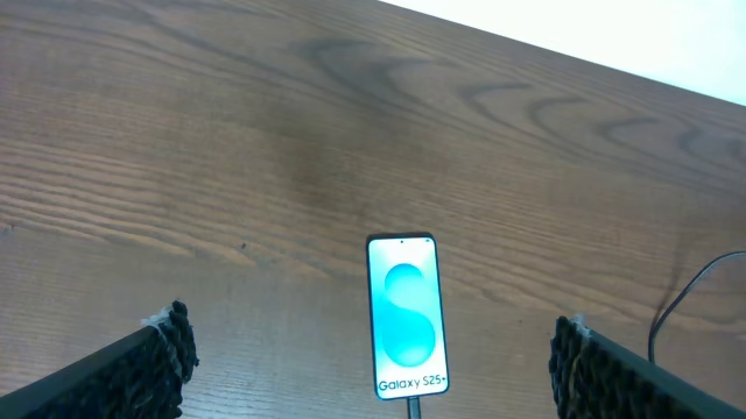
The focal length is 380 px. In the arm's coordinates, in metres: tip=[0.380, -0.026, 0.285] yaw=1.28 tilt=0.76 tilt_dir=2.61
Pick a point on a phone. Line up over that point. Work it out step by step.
Phone: at (408, 329)
Where the gripper would land: (306, 324)
Gap right in the picture ~ 0.100 m
Gap up in the picture ~ -0.004 m
Picture right, in the arm's axes = (cos(yaw), sin(yaw)) = (cos(1.28), sin(1.28)) = (0.287, 0.958)
Picture up, in the arm's axes = (-sin(yaw), cos(yaw)) = (-0.958, 0.287)
Move = gap right * picture right + gap up * picture up = 0.100 * (0.287, 0.958) + (-0.004) * (-0.958, 0.287) = (0.033, 0.095) m
New position = tip + move = (0.380, -0.026) + (0.033, 0.095) = (0.413, 0.069) m
Distance to move = sqrt(0.033**2 + 0.095**2) = 0.101 m
Lined up before the move (within 0.02 m)? 0.101 >= 0.02, so no
